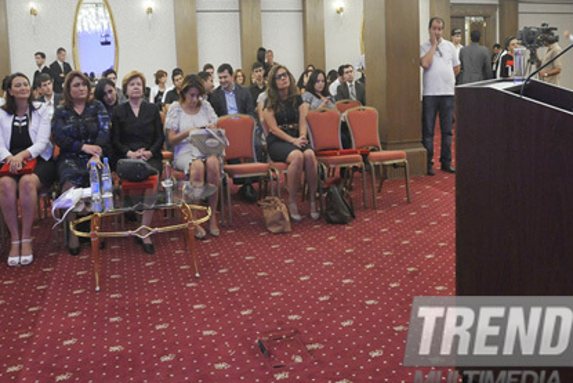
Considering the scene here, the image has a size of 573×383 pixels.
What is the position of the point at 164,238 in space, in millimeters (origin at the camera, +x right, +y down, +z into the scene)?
(-1006, 392, 5959)

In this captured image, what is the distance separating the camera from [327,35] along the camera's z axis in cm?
1632

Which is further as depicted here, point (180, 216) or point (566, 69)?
point (566, 69)

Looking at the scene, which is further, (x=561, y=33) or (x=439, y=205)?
(x=561, y=33)

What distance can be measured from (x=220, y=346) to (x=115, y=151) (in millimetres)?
3024

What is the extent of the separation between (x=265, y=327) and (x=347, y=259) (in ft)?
4.33

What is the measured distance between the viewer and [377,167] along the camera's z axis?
8108mm

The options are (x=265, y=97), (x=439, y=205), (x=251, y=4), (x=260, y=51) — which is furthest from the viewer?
(x=251, y=4)

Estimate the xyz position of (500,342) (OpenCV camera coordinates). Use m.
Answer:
(0.76, 0.53, 2.42)

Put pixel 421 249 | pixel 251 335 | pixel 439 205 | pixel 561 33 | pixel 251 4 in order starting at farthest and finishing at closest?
pixel 561 33 → pixel 251 4 → pixel 439 205 → pixel 421 249 → pixel 251 335

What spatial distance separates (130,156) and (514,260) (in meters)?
4.19

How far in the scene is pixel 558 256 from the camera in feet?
7.08

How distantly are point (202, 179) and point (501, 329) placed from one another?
388cm

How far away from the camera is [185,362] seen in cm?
327

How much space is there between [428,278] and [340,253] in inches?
35.1

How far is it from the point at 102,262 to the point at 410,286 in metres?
2.39

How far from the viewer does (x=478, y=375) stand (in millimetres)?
2540

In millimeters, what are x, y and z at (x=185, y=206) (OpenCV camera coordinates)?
(-673, 102, 4797)

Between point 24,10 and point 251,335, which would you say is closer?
point 251,335

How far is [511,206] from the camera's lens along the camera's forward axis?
2267 millimetres

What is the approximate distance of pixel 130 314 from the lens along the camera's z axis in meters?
4.04

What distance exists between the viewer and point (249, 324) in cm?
371

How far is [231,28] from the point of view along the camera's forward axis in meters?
15.7
